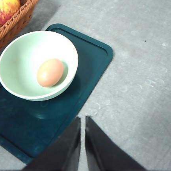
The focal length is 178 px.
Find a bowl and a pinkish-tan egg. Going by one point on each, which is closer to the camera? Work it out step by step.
Bowl: pixel (24, 56), depth ≈ 34.1 cm
Pinkish-tan egg: pixel (50, 72), depth ≈ 30.7 cm
Comparison: 30.7 < 34.1
Closer to the camera: pinkish-tan egg
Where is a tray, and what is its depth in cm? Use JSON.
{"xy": [87, 64], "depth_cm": 36.4}
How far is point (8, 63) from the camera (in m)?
0.317
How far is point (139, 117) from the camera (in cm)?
31.5
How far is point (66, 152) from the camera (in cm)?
7.9
